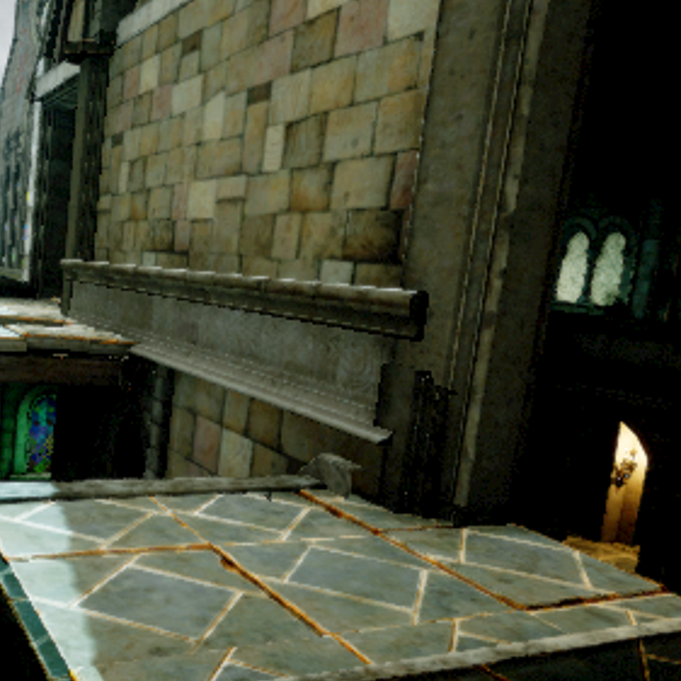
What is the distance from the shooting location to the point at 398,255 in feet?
18.7

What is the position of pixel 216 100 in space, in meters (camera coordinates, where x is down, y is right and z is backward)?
(-2.47, -1.33, -8.13)

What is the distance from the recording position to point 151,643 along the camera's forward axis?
2.69 m

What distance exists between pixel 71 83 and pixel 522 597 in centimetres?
1185

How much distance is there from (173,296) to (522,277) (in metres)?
3.99

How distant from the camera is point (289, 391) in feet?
19.7

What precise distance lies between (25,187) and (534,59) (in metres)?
35.2

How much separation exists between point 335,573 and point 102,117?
9.11 meters

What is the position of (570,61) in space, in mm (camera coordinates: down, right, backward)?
(-1550, 1226, -4851)

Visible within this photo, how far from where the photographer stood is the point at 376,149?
5976 mm

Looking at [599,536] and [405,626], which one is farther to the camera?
[599,536]

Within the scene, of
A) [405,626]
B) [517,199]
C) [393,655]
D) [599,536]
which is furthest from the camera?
[599,536]

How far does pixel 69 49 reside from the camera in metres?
10.9

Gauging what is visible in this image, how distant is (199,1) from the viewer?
28.2 ft

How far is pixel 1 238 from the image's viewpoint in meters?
39.0

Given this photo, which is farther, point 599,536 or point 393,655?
point 599,536

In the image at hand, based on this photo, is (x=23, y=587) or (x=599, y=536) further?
(x=599, y=536)

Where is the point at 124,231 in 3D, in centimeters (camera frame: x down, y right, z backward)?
(-145, -291, -1010)

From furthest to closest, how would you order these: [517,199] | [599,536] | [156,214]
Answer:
1. [599,536]
2. [156,214]
3. [517,199]

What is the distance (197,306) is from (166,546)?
13.8ft

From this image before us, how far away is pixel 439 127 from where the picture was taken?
4.97 meters

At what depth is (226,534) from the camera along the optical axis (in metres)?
4.03

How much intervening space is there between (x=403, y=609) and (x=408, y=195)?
313 cm
